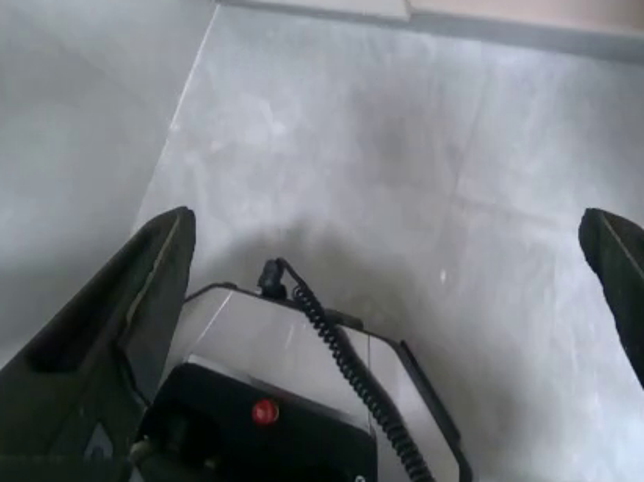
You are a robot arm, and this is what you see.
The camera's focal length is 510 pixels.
Query: How far off is point column 204, row 38 from whoever took this picture (centimetres)? Just the number.
Result: 101.6
Query: Which one is closer up, point column 547, row 330 or point column 54, row 213?
Result: point column 547, row 330
Query: Which of point column 243, row 185 and point column 419, row 324 is at the greater distance from the camera?
Result: point column 243, row 185
